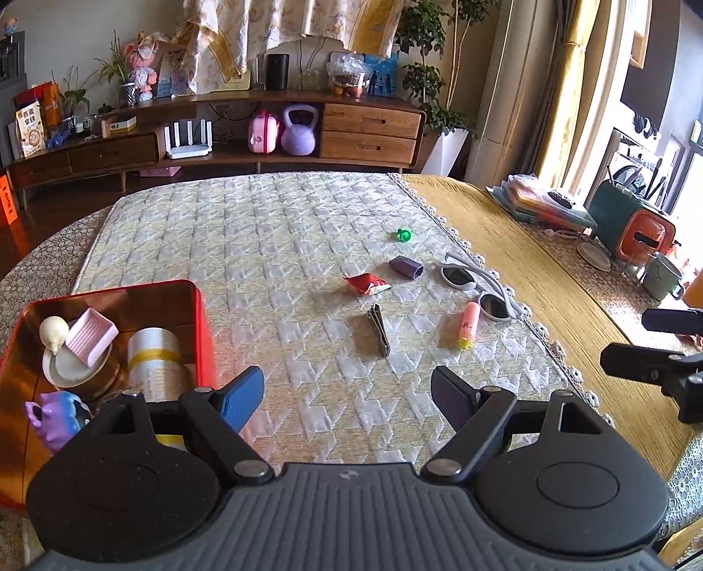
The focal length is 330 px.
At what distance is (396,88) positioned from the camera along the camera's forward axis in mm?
1623

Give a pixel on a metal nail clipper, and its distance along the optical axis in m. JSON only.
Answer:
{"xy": [378, 330], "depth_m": 0.300}

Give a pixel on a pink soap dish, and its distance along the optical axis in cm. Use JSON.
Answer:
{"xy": [89, 336], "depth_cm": 20.9}

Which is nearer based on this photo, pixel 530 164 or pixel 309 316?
pixel 309 316

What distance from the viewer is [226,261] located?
0.361m

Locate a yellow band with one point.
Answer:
(154,357)

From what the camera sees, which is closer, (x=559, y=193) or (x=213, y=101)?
(x=559, y=193)

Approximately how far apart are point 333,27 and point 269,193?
1353mm

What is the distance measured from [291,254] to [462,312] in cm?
20.6

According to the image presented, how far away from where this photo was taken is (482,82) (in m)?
1.502

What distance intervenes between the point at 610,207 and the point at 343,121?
128.1 cm

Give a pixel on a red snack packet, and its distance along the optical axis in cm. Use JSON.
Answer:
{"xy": [365, 283], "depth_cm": 32.7}

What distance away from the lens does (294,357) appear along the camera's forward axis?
27.5 cm

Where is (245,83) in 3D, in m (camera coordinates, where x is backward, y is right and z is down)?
(-1.419, -0.540, -1.100)

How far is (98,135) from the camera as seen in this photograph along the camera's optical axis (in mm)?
1200

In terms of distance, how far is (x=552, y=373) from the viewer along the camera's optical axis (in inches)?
11.38

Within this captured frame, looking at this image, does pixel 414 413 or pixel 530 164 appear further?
pixel 530 164

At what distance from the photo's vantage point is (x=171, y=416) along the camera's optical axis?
82 mm

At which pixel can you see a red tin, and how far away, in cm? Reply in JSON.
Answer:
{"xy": [200, 316], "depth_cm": 21.8}

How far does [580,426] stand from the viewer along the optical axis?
0.066 meters

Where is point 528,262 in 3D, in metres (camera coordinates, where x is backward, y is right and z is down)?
(-0.453, 0.278, -0.046)

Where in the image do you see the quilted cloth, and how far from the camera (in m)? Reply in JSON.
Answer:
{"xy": [263, 245], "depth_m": 0.392}

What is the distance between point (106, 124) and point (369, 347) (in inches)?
70.20
